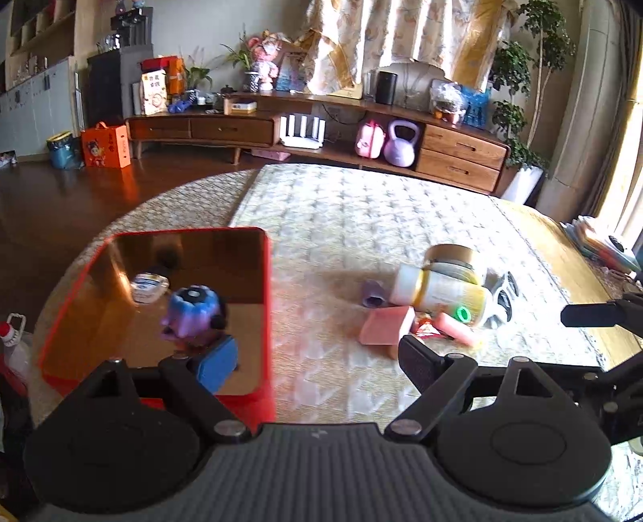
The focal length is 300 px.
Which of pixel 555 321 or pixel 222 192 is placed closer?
pixel 555 321

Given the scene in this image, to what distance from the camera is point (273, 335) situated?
0.903 ft

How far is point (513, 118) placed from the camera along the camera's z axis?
1358 mm

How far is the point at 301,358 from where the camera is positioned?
0.258 meters

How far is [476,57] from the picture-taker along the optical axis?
4.156ft

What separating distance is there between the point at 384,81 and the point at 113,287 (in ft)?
5.945

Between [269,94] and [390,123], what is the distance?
0.737 metres

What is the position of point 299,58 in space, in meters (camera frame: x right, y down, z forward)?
(-0.116, -1.326, 1.574)

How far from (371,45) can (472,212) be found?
145.1 cm

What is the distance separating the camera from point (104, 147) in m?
1.673

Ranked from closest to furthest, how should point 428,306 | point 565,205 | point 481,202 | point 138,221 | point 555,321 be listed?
1. point 428,306
2. point 555,321
3. point 138,221
4. point 481,202
5. point 565,205

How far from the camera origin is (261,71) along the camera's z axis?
1585 mm

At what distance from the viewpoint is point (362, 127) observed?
1561 millimetres

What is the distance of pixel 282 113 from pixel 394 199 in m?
1.444

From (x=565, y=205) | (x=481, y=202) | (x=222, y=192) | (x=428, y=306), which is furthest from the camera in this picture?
(x=565, y=205)

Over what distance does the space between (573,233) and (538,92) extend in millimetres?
1300

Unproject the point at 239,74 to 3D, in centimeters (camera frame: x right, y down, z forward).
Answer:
(-53.1, -131.1, 168.3)

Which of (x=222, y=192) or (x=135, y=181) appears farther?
(x=135, y=181)

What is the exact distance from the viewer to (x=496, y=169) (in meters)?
1.458

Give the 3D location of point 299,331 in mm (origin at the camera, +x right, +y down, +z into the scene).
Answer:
(-18, 60, 281)

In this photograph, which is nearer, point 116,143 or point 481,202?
point 481,202

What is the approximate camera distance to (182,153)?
195.2 cm

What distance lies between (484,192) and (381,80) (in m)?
0.911
